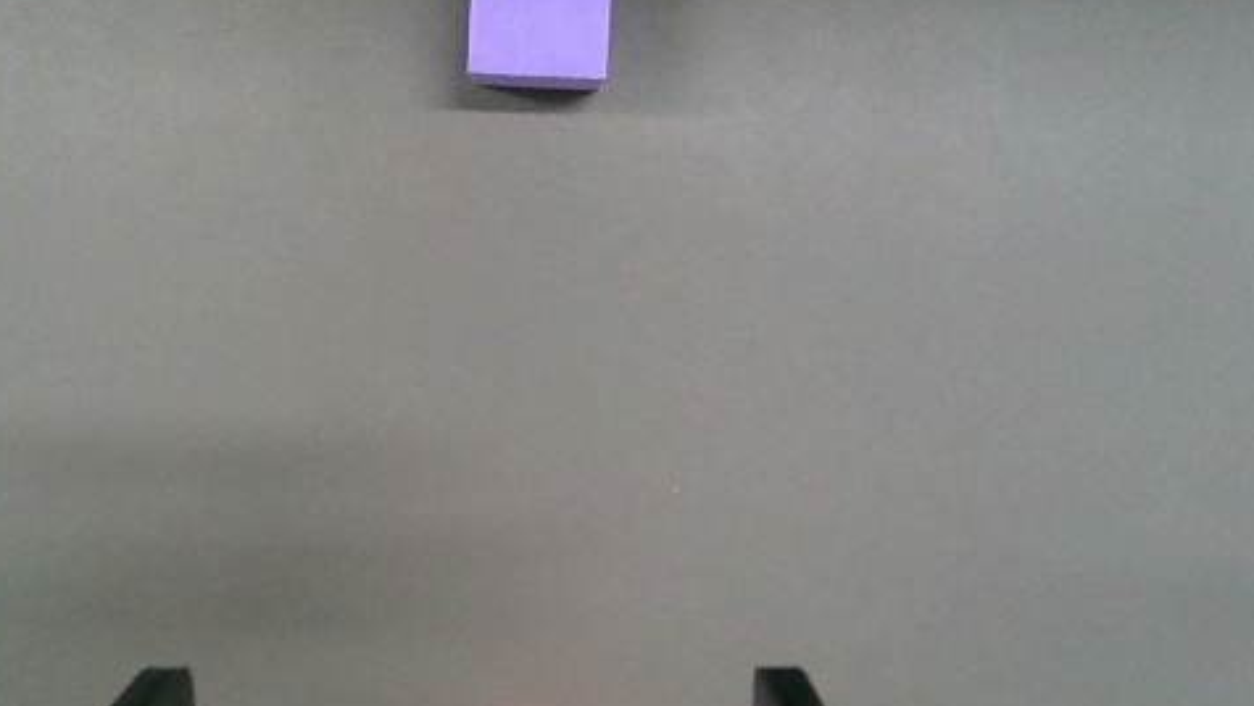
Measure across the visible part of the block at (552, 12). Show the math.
Actual size ≈ 6.1 cm
Edge pixels: (470, 8), (609, 15)
Size in the image = sqrt((609 - 470)^2 + (15 - 8)^2) = 139 px
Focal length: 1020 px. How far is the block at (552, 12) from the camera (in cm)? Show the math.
Distance = focal length * actual size / size in the image = 1020 * 6.1 / 139 = 44.8 cm
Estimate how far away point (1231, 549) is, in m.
0.535
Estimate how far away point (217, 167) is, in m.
0.514
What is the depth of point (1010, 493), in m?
0.533
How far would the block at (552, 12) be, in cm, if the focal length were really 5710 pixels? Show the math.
Distance = focal length * actual size / size in the image = 5710 * 6.1 / 139 = 250.6 cm
